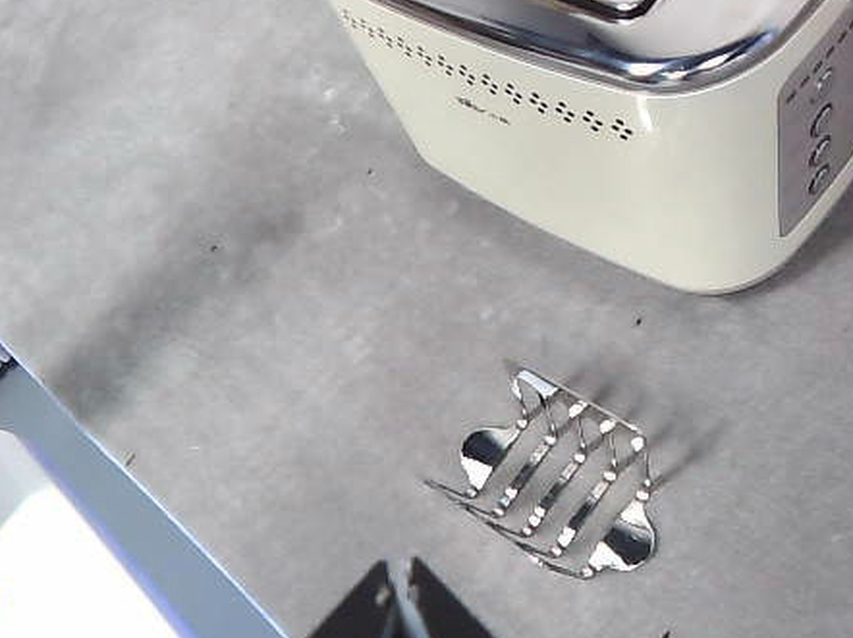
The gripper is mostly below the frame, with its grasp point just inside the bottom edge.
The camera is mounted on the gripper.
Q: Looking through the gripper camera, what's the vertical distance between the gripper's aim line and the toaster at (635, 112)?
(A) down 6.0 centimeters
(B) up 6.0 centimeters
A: (B) up 6.0 centimeters
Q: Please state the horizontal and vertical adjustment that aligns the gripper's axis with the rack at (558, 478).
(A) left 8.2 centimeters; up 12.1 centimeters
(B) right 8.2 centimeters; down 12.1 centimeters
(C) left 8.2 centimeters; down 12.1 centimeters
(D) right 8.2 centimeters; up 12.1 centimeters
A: (B) right 8.2 centimeters; down 12.1 centimeters
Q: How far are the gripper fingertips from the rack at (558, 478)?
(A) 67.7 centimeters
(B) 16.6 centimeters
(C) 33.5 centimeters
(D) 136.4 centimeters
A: (C) 33.5 centimeters
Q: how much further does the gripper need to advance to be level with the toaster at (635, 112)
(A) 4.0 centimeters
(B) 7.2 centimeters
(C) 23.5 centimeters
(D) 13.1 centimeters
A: (C) 23.5 centimeters
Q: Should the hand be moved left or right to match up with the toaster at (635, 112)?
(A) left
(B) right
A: (B) right
